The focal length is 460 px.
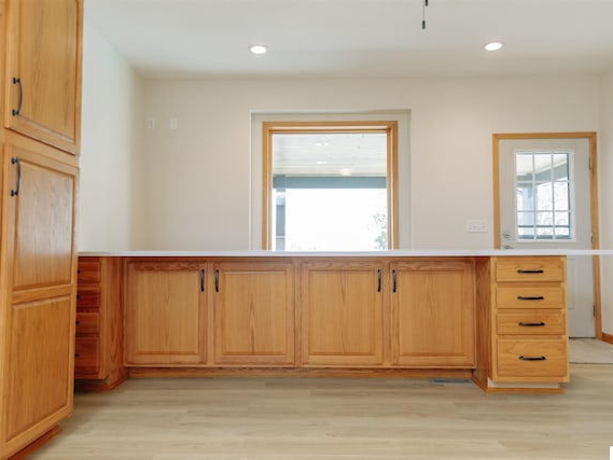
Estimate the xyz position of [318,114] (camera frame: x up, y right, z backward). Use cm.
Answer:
(113, 12, -448)

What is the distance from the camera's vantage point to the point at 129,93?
4103 mm

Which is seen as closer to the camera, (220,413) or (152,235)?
(220,413)

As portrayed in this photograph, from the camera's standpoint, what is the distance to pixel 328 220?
960 cm

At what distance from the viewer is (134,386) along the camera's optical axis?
2.84 m

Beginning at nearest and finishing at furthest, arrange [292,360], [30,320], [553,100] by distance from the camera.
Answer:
[30,320]
[292,360]
[553,100]

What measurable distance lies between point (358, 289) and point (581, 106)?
3.07 metres

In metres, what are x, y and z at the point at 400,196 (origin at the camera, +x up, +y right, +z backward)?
(0.32, 0.91, -4.43)

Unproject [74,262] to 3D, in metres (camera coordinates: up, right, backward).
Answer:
(-0.15, -1.08, -2.15)

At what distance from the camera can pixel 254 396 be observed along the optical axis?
8.59 feet

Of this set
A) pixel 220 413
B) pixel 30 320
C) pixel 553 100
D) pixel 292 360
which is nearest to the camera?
pixel 30 320

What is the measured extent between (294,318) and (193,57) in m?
2.45

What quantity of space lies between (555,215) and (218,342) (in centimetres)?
335

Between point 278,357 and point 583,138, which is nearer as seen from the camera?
point 278,357

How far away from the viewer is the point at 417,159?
431 cm

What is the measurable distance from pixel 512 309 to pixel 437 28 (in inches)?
83.3

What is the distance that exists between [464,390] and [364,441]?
3.15 feet

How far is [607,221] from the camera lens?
416 cm

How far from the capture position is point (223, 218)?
14.2 ft

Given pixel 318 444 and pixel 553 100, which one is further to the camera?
pixel 553 100

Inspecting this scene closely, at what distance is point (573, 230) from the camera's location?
4268 millimetres

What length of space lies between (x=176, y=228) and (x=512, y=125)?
333 cm

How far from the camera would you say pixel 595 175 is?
4.28 meters
